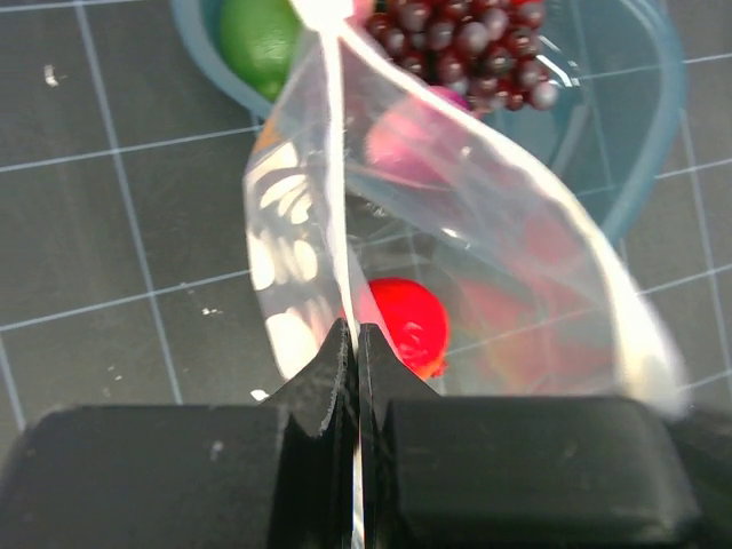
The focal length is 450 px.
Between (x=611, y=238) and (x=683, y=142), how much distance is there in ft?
0.684

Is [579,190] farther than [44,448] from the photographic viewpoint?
Yes

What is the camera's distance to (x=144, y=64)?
1.084 ft

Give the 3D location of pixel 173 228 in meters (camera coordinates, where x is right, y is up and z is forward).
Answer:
(-0.145, 0.037, 0.336)

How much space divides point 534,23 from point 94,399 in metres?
0.413

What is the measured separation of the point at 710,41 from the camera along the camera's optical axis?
1.505ft

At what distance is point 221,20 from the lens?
0.979ft

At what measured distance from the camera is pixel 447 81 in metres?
0.303

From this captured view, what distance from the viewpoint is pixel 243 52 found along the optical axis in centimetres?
29.5

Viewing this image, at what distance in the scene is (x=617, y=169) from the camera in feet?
1.417

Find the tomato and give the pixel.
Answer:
(406,323)

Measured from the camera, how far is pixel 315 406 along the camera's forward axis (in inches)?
3.16

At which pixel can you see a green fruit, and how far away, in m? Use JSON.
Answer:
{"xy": [259, 40], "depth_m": 0.293}

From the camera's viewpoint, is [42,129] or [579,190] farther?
[579,190]

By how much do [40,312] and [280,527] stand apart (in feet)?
1.166

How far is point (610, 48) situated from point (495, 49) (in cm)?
21.9

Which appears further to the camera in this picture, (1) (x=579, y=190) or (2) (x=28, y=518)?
(1) (x=579, y=190)

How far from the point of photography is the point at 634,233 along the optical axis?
0.437m

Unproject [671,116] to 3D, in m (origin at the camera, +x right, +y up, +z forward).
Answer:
(0.239, 0.126, 0.348)
